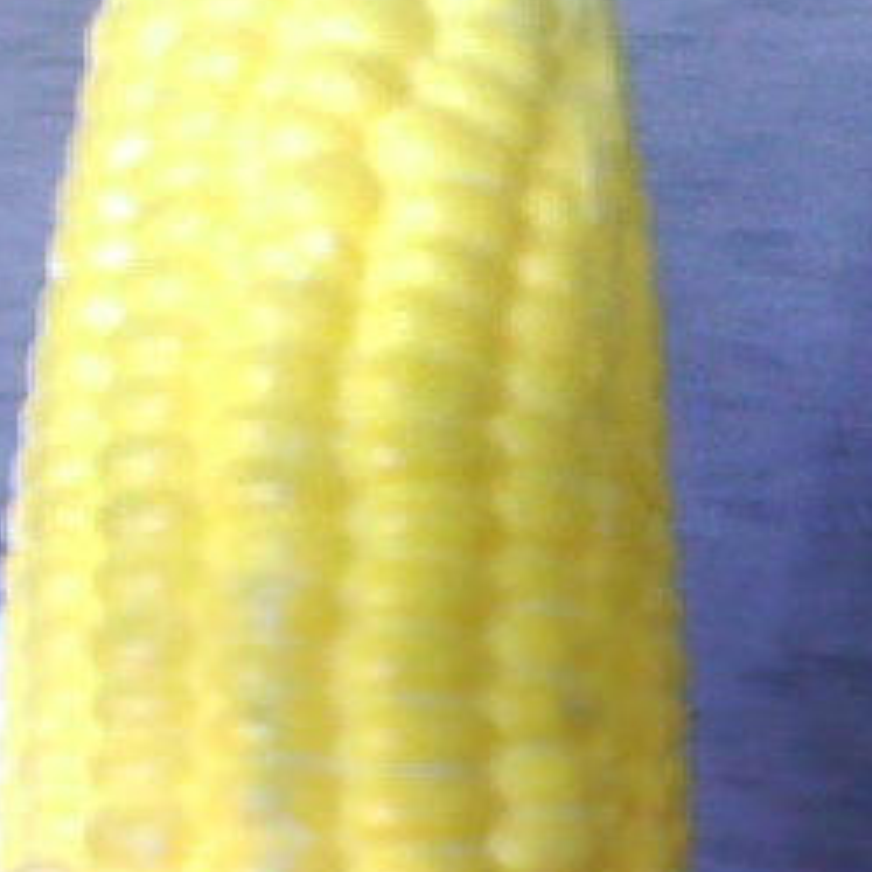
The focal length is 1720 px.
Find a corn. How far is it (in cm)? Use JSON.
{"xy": [341, 835], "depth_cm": 9.3}
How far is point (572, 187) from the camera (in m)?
0.106
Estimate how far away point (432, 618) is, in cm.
9.5
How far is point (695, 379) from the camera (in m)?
0.247
